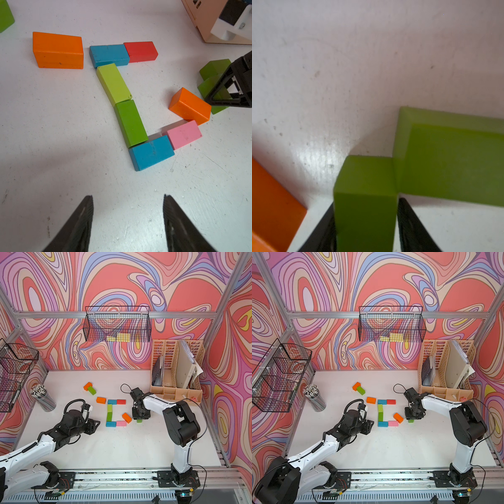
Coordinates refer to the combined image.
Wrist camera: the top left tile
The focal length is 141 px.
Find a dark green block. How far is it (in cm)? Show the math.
Pixel: (131, 123)
Opposite edges: (123, 101), (138, 144)
Span in pixels = √((138 − 123)² + (144 − 101)²) = 46 px
Real span ≈ 6.0 cm
Distance from the camera = focal length × real span / span in pixels = 141 × 6.0 / 46 = 18.4 cm
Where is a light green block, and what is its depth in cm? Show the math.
Pixel: (113, 84)
Opposite edges: (103, 65), (122, 101)
Span in pixels = √((122 − 103)² + (101 − 65)²) = 41 px
Real span ≈ 6.0 cm
Distance from the camera = focal length × real span / span in pixels = 141 × 6.0 / 41 = 20.6 cm
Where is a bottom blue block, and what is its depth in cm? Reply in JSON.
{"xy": [152, 152], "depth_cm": 18.9}
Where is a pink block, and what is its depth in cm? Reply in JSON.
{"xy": [183, 133], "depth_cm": 21.5}
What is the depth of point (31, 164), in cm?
15.7
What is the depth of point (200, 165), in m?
0.224
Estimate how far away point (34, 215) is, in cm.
14.3
